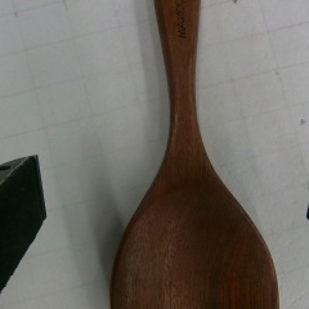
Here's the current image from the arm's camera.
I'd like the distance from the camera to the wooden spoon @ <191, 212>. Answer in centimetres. 12.2 cm
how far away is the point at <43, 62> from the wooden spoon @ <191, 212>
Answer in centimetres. 10.0 cm
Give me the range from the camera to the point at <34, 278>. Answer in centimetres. 13.2 cm
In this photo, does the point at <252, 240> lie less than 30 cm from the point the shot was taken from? yes
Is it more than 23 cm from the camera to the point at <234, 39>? no
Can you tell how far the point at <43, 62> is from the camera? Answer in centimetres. 13.4 cm
